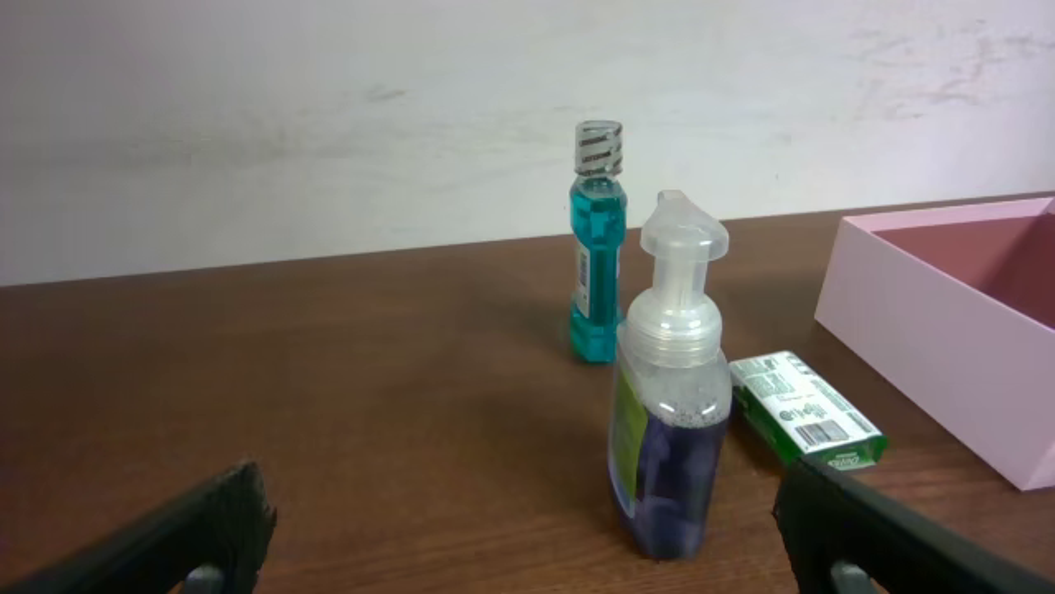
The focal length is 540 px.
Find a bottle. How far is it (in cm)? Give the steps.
Location: (671, 405)
Edges: (614, 370), (729, 380)
Size in pixels = sqrt((729 - 614)^2 + (380 - 370)^2) = 115 px
Actual size ≈ 5.2 cm
Distance from the camera = focal length * actual size / size in pixels = 540 * 5.2 / 115 = 24.4 cm
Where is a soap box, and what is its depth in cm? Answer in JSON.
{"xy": [800, 413], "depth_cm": 32.2}
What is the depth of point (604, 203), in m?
0.356
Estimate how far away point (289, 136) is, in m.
0.549
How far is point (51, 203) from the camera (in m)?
0.547
